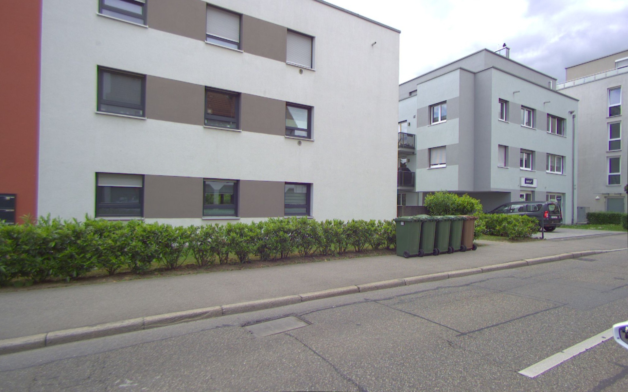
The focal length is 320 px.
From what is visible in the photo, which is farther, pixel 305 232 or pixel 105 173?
pixel 105 173

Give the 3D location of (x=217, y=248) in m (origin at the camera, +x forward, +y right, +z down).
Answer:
(7.47, -2.29, 1.12)

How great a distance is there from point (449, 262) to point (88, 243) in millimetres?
7556

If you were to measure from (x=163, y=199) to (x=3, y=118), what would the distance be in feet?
14.2

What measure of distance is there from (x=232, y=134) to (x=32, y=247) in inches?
279

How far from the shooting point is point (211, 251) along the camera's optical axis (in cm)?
691

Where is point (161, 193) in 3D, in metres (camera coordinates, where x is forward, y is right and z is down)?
(10.33, -4.98, -0.14)

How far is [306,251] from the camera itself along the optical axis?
27.7ft

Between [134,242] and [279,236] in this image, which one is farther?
[279,236]

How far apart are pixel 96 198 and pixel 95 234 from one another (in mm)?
4323

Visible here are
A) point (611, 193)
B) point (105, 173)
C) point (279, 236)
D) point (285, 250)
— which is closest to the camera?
point (279, 236)

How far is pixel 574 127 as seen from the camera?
94.8 ft

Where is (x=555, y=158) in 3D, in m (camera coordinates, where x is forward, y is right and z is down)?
(24.80, 18.43, -2.93)

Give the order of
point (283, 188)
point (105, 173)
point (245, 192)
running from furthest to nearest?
point (283, 188) > point (245, 192) > point (105, 173)

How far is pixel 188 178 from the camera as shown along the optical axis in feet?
35.2

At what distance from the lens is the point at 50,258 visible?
219 inches

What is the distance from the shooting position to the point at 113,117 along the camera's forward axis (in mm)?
9664

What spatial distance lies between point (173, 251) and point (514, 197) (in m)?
21.5

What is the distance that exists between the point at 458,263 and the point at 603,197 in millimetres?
28755

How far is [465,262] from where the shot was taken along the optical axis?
25.3 ft

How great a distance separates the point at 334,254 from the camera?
8430 millimetres

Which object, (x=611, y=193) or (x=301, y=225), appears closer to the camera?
(x=301, y=225)

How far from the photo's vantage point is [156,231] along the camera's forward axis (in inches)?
249
